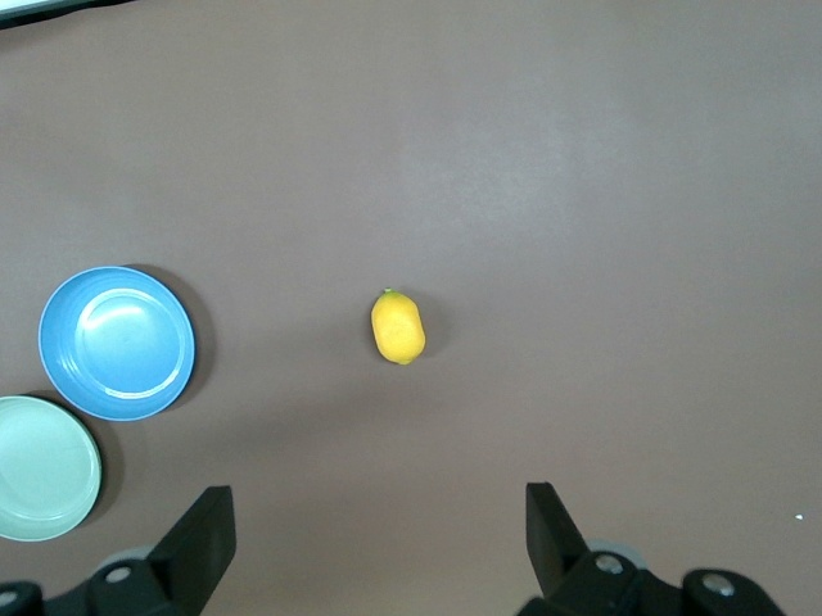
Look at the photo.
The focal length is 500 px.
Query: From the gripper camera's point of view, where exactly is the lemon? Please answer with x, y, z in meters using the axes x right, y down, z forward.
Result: (-0.016, 0.019, 0.558)
